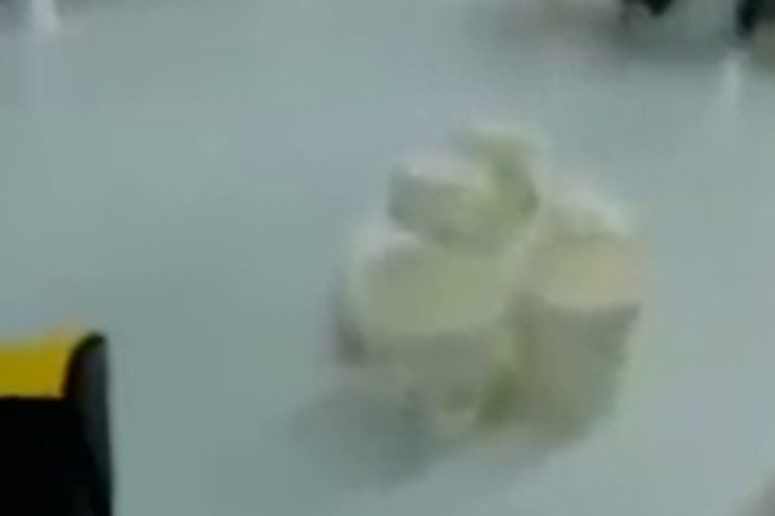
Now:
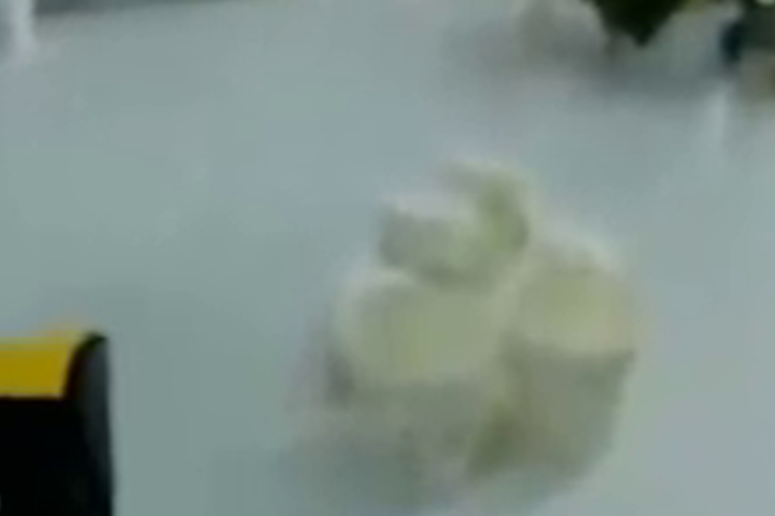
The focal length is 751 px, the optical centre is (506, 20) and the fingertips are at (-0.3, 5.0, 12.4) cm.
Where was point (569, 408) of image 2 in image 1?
[575, 366]
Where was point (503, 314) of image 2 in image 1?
[512, 275]
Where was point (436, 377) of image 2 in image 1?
[445, 336]
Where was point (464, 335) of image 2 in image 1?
[473, 295]
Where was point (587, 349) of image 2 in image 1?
[593, 307]
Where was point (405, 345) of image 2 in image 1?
[414, 306]
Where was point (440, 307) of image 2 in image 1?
[449, 268]
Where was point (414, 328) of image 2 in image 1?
[424, 290]
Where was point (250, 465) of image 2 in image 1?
[261, 427]
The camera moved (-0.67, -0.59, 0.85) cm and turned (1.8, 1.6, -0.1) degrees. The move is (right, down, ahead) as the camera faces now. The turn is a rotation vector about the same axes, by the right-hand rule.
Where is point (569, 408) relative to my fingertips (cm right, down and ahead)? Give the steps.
In image 1: (575, 366)
Lens distortion: too large to triangulate
Estimated depth ~ 30.9 cm
Right of the camera ~ 2.9 cm
Down from the camera ~ 17.7 cm
Offset = (right, down, depth) - fingertips = (2.9, 17.7, 30.9) - (-0.3, 5.0, 12.4) = (3.2, 12.7, 18.5) cm
If I closed now, would that point be between the fingertips? no
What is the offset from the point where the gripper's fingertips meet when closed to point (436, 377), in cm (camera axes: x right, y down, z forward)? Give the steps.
In image 1: (445, 336)
Lens distortion: too large to triangulate
Estimated depth ~ 28.2 cm
Right of the camera ~ -2.9 cm
Down from the camera ~ 14.6 cm
Offset = (right, down, depth) - fingertips = (-2.9, 14.6, 28.2) - (-0.3, 5.0, 12.4) = (-2.6, 9.6, 15.8) cm
If I closed now, would that point be between the fingertips? no
